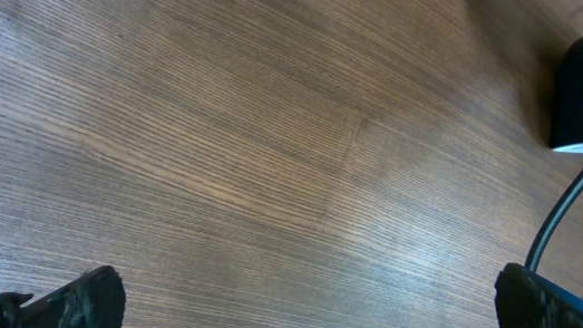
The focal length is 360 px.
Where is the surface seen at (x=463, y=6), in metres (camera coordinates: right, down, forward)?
(0.154, -0.141, 0.311)

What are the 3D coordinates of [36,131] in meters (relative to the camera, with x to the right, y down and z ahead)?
(-0.143, -0.019, 0.210)

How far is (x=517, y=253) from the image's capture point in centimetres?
34.7

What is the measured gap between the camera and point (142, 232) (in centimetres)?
23.1

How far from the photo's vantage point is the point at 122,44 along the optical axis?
0.223 meters

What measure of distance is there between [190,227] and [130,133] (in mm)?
69

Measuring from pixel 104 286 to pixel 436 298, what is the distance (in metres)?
0.299

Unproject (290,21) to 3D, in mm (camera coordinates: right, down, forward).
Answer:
(0, -102, 258)

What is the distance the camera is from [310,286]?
272 mm

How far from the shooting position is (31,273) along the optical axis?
0.213 meters

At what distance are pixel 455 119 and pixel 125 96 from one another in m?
0.262

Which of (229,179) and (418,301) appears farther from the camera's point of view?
(418,301)

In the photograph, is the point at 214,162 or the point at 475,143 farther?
the point at 475,143

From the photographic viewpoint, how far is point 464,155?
12.54 inches

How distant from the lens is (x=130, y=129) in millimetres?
226

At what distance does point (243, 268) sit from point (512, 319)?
0.194 m

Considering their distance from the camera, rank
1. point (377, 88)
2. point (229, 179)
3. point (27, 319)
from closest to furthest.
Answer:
point (27, 319)
point (229, 179)
point (377, 88)

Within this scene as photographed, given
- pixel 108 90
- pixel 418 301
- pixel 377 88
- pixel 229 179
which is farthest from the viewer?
pixel 418 301

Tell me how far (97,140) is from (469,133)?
29.5cm

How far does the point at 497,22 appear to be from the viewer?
0.326 metres

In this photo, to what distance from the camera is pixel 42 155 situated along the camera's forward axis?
0.695 feet

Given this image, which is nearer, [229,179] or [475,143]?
[229,179]

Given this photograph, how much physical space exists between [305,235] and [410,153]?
4.43 inches
